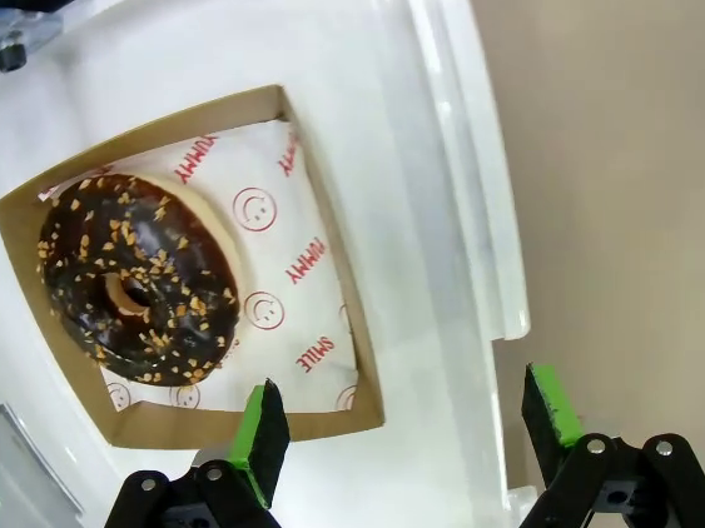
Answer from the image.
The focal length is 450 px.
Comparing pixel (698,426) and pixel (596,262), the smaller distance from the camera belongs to pixel (596,262).
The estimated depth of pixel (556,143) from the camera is sixteen centimetres.
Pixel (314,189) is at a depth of sixteen centimetres.
